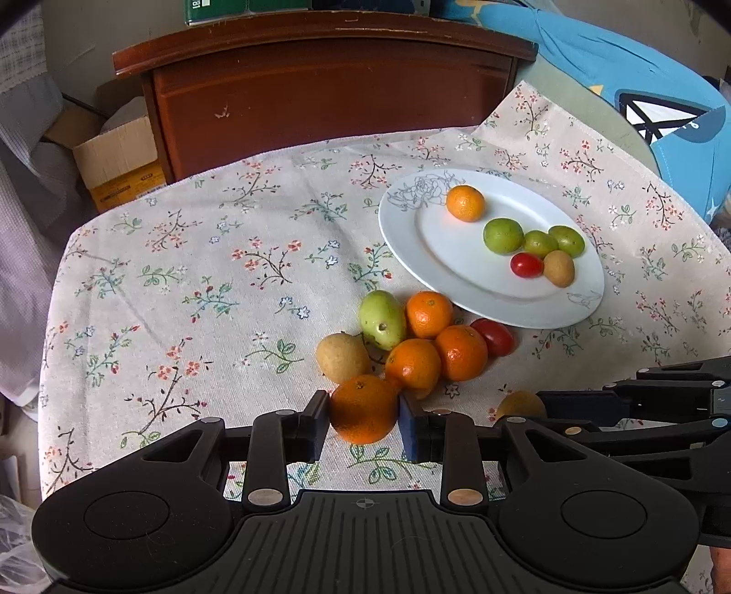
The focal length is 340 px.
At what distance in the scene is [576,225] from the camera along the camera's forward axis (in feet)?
0.921

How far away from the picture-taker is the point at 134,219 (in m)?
0.264

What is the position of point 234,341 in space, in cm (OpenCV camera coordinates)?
(-8.1, 1.6, 19.8)

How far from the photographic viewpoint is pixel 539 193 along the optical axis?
0.330m

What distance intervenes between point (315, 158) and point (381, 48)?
14.1 cm

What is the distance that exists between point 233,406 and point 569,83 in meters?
0.483

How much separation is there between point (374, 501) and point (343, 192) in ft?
0.934

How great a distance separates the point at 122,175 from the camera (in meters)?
0.353

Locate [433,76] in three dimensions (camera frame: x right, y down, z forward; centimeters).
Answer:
(7.7, -27.7, 31.9)

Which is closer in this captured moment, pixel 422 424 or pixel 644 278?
pixel 422 424

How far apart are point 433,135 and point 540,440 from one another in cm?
39.9

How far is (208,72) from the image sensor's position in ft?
0.742

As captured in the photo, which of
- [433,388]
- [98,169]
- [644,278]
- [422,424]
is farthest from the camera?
[98,169]

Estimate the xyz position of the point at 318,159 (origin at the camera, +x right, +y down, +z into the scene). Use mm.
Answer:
(-49, -160, 322)

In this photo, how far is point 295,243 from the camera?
0.823 feet

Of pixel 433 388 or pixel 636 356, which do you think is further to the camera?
pixel 636 356

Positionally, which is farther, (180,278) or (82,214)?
(82,214)

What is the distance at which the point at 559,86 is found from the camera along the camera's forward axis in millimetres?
308

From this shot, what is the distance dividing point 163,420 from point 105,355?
0.239 feet

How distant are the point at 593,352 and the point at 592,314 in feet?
0.130

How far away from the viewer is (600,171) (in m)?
0.301

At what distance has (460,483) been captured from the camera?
65 millimetres

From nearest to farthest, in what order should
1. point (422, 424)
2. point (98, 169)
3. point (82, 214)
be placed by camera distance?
point (422, 424)
point (98, 169)
point (82, 214)
